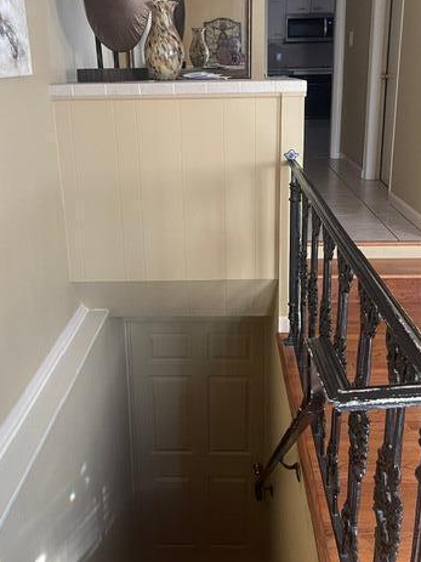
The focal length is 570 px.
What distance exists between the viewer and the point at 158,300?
8.95 ft

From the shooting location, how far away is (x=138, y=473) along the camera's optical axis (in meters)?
3.88

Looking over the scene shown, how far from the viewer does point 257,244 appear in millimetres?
2518

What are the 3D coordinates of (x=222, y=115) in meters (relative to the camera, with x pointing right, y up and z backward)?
(0.05, 0.68, -2.32)

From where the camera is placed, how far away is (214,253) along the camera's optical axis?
2543 mm

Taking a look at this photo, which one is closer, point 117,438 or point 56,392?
point 56,392

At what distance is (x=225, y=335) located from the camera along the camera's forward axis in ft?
11.5

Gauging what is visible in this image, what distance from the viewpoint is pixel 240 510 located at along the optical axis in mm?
4035

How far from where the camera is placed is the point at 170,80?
2384mm

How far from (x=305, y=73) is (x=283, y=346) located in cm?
677

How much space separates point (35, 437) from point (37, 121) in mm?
1129

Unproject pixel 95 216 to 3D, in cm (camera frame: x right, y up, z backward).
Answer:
(-50, 28, -248)

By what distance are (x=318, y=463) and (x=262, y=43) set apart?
9.03 ft

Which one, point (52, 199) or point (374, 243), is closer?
point (52, 199)

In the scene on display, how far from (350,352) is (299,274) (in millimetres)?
429

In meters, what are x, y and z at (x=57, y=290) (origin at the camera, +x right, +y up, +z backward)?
(-0.64, -0.04, -2.39)

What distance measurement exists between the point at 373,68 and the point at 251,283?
2724 mm

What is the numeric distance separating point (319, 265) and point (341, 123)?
116 inches

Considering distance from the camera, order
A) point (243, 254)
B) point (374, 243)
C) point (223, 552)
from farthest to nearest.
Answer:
point (223, 552) > point (374, 243) > point (243, 254)

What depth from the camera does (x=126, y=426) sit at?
3.64m

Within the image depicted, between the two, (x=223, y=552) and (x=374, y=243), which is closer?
(x=374, y=243)

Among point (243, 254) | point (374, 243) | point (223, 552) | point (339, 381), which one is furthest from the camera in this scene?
point (223, 552)

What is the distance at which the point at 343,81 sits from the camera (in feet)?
17.9
